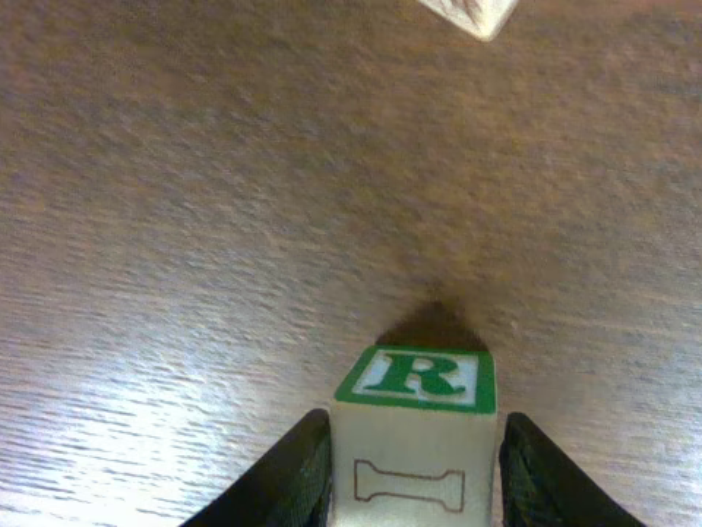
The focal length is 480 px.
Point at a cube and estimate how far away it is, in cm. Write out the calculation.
Position in the image: (413, 407)
Endpoints: (332, 436), (496, 436)
Size in the image = 496 − 332 = 164 px
Physical size ≈ 2.9 cm
Distance = focal length × physical size / size in the image = 480 × 2.9 / 164 = 8.5 cm
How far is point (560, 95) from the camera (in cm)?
9.9
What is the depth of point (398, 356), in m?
0.106
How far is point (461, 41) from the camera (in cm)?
10.0
